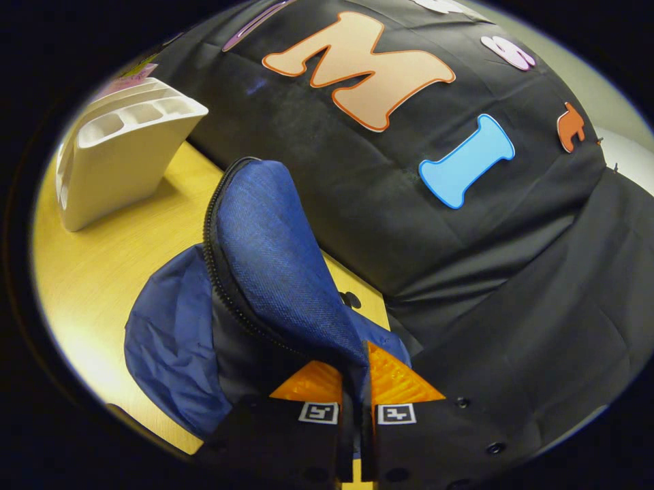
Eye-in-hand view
Is pixel [419, 166] more than 50 centimeters from where the picture was taken?
Options: No | Yes
-> No
What's the depth of pixel [409, 88] in this frame?
Options: 29.7 centimeters | 14.0 centimeters | 20.4 centimeters | 9.6 centimeters
-> 29.7 centimeters
Depth of pixel [502, 249] from the viewer?
Options: 14.2 centimeters | 24.9 centimeters | 77.3 centimeters | 43.9 centimeters
-> 43.9 centimeters
Can you measure pixel [487, 124] to pixel [184, 174]?
Options: 30.6 centimeters | 67.1 centimeters
-> 67.1 centimeters
I'd like the distance from the camera to pixel [487, 124].
Options: 30.2 centimeters | 118.8 centimeters | 59.9 centimeters | 15.2 centimeters
-> 30.2 centimeters
